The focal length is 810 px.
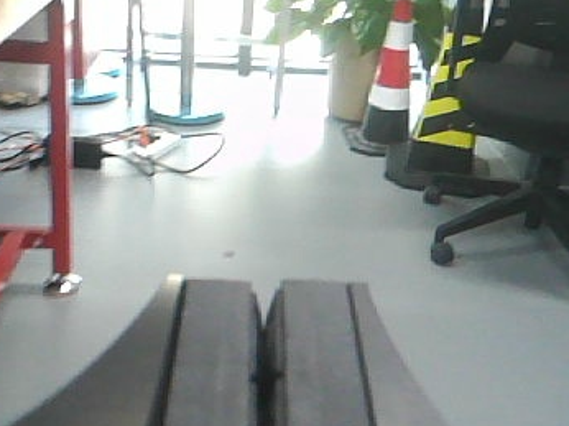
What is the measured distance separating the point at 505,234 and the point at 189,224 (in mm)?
833

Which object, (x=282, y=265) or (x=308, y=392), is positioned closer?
(x=308, y=392)

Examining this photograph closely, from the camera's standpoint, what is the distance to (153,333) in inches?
4.02

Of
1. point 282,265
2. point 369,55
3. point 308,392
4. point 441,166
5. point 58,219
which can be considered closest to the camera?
point 308,392

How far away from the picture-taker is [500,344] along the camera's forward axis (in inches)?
67.45

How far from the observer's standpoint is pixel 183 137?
2.611 m

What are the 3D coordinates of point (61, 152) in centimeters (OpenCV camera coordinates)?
(-45.2, -12.4, 162.5)

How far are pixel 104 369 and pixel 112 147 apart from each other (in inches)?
97.24

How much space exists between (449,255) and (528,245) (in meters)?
0.272

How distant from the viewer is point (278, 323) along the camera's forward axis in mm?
107

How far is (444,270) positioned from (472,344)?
0.311 meters

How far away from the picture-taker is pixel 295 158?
8.448ft

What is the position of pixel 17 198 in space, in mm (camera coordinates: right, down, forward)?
(-714, -40, 2146)

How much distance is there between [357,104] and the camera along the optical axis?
2.862 metres

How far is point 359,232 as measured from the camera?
2.128 meters

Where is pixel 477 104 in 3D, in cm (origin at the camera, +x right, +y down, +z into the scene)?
(42.3, -23.9, 178.5)

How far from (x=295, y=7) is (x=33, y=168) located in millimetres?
1105

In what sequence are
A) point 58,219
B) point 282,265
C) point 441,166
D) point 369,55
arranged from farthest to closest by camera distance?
point 369,55, point 441,166, point 282,265, point 58,219

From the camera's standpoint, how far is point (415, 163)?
7.952 ft

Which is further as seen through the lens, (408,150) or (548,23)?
(408,150)

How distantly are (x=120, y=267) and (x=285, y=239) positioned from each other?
0.432 metres

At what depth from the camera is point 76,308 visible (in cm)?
170.1

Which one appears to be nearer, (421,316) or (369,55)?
(421,316)
